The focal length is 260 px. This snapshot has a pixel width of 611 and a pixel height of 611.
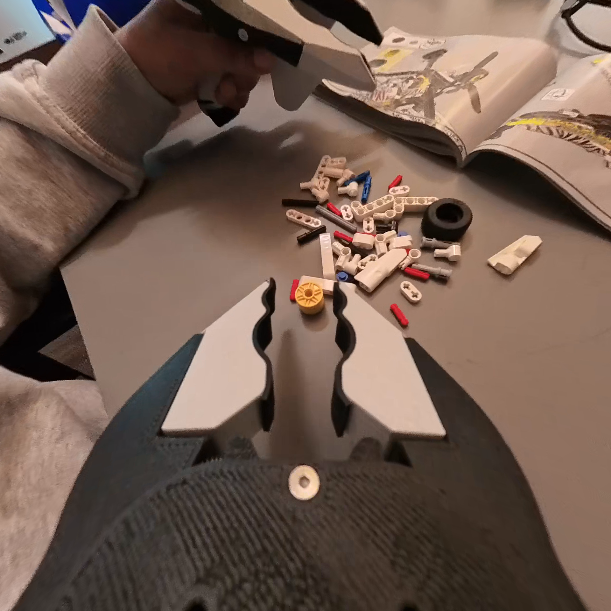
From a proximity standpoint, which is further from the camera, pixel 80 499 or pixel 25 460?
pixel 25 460

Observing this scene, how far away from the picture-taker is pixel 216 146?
261 mm

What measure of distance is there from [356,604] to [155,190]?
30.2cm

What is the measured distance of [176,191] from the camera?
9.54 inches

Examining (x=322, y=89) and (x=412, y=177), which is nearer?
(x=412, y=177)

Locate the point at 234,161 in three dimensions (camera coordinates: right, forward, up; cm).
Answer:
(-6.9, 24.8, 13.9)

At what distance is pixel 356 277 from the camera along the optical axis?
172 mm

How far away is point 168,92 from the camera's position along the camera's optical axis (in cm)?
21.2

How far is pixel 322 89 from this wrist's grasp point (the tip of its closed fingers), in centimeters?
23.9

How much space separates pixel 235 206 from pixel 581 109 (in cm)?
26.1

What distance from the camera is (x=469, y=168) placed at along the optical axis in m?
0.20

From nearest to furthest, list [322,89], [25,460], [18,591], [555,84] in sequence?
1. [18,591]
2. [25,460]
3. [555,84]
4. [322,89]

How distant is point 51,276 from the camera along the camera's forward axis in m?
0.23

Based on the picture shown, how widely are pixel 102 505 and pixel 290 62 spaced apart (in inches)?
9.32

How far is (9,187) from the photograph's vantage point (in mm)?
189

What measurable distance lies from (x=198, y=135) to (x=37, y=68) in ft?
0.39

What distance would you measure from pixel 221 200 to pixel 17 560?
0.24 metres

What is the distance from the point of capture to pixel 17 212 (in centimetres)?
19.3

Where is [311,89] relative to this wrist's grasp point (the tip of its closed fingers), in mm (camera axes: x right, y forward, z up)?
(5, 45, 152)

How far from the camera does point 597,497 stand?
0.12 m

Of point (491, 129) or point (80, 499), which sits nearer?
point (80, 499)

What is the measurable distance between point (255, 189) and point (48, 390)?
0.21 metres

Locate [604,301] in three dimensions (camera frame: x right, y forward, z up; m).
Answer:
(0.174, 0.149, 0.002)

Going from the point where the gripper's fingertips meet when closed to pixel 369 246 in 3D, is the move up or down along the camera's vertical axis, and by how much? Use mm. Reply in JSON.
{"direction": "up", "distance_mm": 27}

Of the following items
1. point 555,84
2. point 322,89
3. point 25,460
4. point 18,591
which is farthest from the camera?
point 322,89

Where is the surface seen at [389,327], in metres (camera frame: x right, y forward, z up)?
(0.032, 0.097, -0.009)

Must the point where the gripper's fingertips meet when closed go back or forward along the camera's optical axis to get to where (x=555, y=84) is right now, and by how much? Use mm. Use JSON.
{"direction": "forward", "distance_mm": 43}
